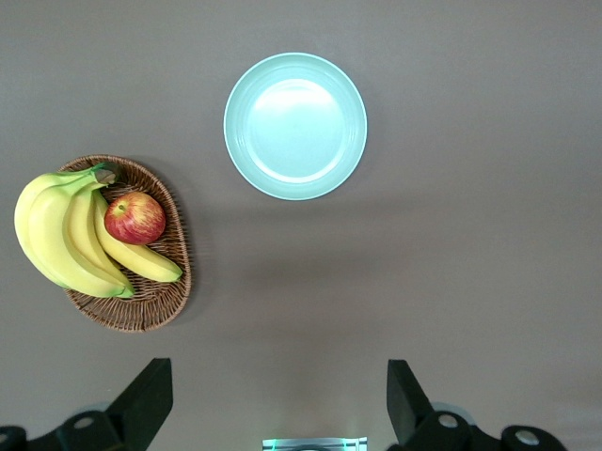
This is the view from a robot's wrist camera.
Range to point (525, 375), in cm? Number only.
63.2
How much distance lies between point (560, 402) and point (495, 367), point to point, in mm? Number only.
144
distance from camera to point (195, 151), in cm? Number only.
53.6
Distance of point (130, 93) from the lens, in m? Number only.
0.516
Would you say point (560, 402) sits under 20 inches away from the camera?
Nope.
